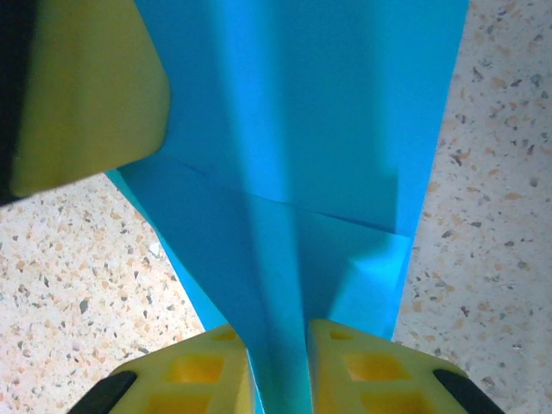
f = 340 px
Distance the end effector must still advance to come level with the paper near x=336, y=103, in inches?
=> around 1.5 in
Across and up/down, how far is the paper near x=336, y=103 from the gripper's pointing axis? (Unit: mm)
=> 16 mm to the right and 56 mm up
